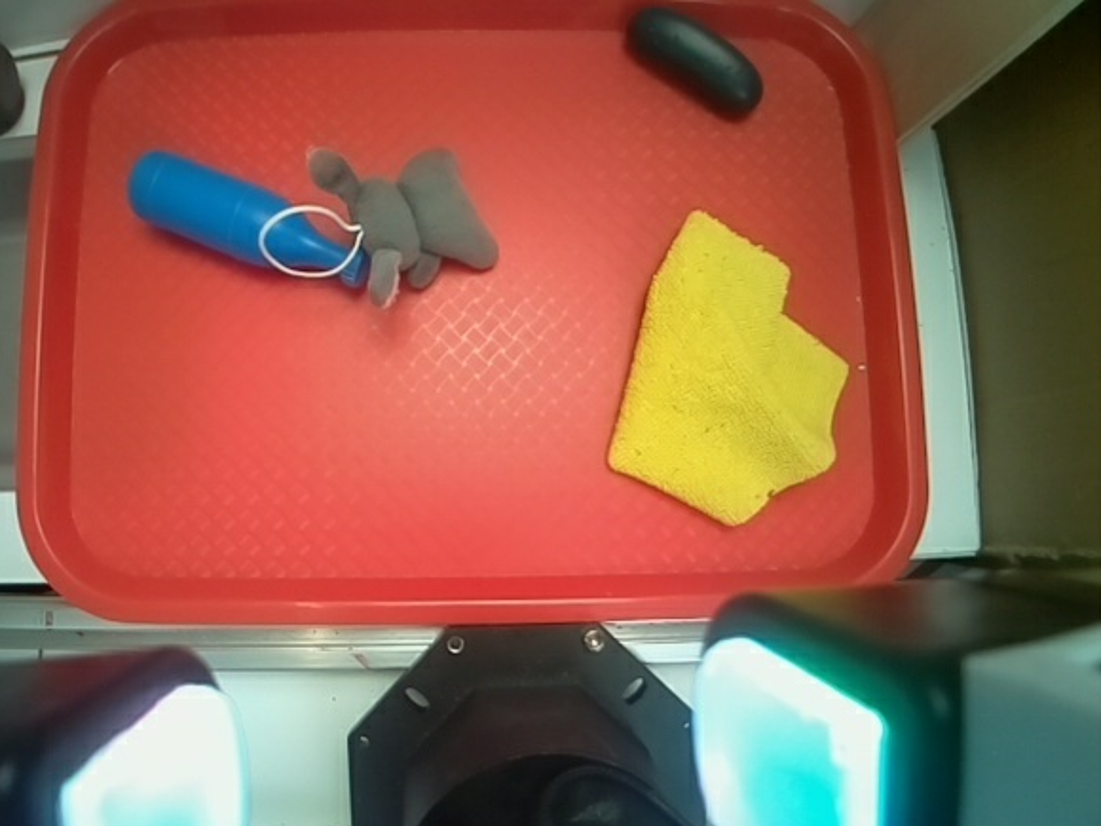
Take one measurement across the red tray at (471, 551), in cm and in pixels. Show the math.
Real span: about 40.7 cm
Opposite edges: (25, 312), (914, 312)
Apparent span = 914 - 25 = 889 px
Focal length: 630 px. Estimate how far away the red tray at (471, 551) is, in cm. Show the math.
Depth = focal length * real span / apparent span = 630 * 40.7 / 889 = 28.8 cm
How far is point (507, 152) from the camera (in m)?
0.290
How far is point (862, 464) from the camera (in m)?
0.286
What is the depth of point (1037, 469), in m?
0.263
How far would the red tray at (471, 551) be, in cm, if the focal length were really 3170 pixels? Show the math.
Depth = focal length * real span / apparent span = 3170 * 40.7 / 889 = 145.1 cm
